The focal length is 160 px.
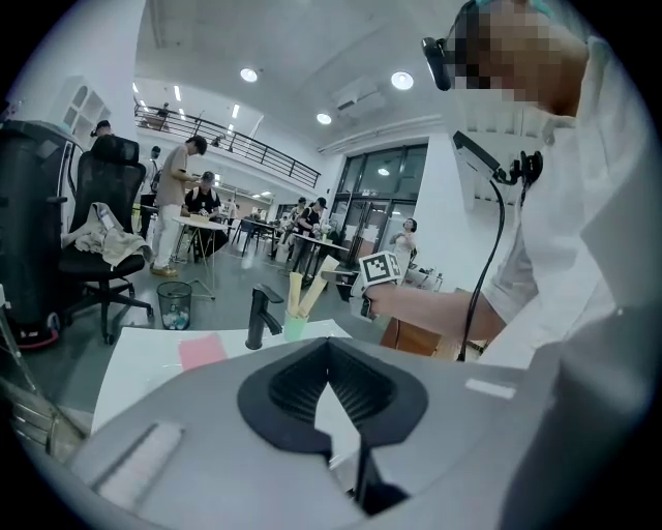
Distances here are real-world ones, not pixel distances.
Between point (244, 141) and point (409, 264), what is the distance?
647.8 centimetres

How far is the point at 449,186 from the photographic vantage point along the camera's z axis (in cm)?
283.8

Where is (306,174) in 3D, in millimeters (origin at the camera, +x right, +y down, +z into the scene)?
(-880, -3823, 6087)

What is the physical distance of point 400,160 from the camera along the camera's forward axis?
4.089 m

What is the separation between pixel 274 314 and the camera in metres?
1.433

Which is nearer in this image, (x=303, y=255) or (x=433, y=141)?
(x=303, y=255)

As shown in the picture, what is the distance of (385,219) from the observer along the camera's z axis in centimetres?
439.1

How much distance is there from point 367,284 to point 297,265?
2333 mm

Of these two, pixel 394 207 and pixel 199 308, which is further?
pixel 394 207

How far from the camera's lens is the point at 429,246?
3.168m

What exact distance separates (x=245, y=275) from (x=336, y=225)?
14.626 feet

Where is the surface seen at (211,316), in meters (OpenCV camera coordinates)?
(-0.917, 0.412, 1.042)

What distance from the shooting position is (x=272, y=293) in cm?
33.3

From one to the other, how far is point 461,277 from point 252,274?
3.910 m

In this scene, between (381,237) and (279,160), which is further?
(279,160)

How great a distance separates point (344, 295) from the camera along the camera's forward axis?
40.9 cm

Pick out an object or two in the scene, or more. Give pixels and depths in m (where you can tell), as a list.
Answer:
- black office chair (112,180)
- pale green cup (295,327): 0.442 m
- small waste bin (174,304)

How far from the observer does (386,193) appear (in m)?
4.426
